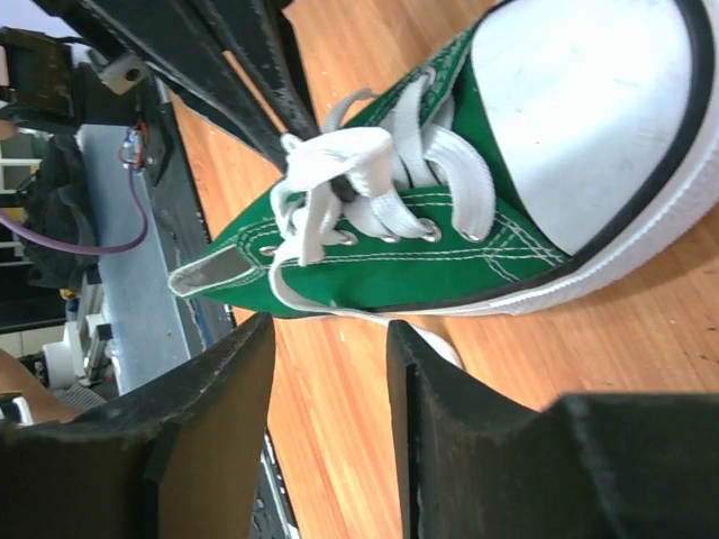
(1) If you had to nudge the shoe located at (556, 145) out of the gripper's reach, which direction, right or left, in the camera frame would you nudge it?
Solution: Right
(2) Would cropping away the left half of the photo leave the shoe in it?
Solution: Yes
